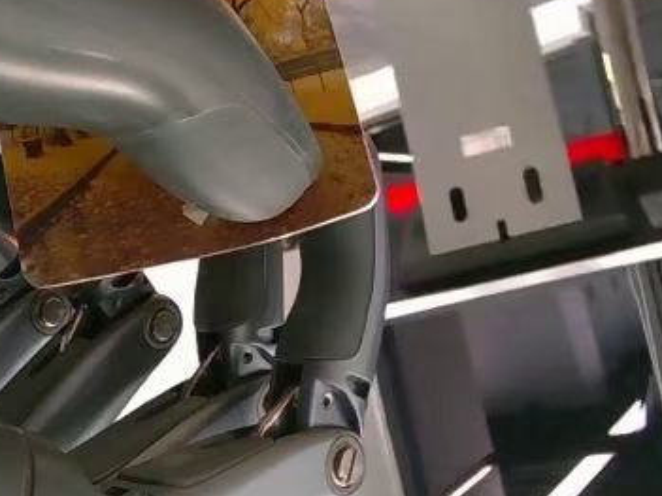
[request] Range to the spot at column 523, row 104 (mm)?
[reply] 1088 millimeters
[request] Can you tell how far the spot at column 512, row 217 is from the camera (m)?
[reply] 1.066 meters
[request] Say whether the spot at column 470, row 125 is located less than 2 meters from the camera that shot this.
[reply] yes
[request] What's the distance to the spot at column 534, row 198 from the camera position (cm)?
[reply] 106.2 centimeters
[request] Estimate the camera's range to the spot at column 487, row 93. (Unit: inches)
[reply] 43.3 inches
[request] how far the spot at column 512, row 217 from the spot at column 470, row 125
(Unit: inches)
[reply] 5.2 inches
